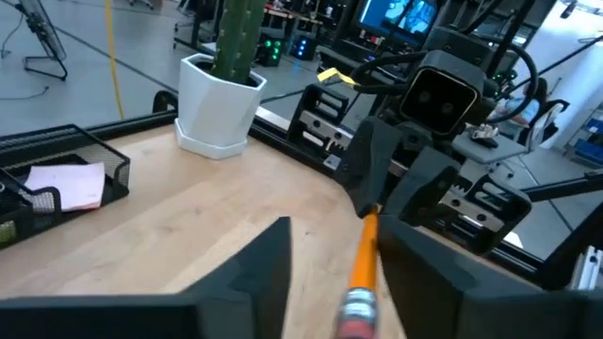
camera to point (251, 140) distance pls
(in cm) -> Close to 63.2 centimetres.
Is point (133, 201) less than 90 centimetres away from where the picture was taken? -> Yes.
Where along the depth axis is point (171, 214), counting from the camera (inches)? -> 15.1 inches, roughly.
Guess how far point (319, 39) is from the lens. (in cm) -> Point (319, 39) sits about 581.3 centimetres away.
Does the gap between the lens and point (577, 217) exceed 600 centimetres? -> No.
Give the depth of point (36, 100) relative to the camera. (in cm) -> That's 200.3 centimetres.
